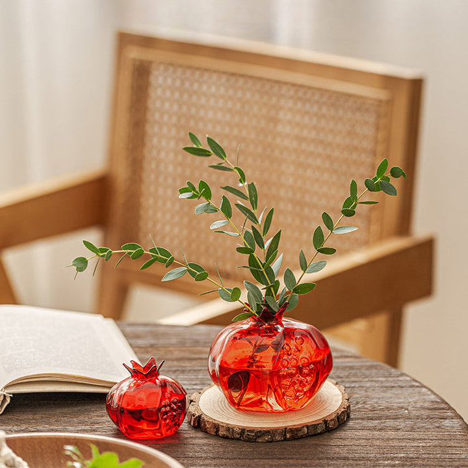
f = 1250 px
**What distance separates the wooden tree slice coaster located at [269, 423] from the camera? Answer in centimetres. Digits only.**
106.2

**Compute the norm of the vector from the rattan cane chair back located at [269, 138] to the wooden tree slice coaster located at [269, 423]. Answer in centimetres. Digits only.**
94.0

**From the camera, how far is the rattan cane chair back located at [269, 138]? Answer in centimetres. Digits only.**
194.8

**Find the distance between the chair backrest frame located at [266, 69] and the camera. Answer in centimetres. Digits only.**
192.3

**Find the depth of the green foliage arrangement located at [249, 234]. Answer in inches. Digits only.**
42.1

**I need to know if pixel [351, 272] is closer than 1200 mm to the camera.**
no

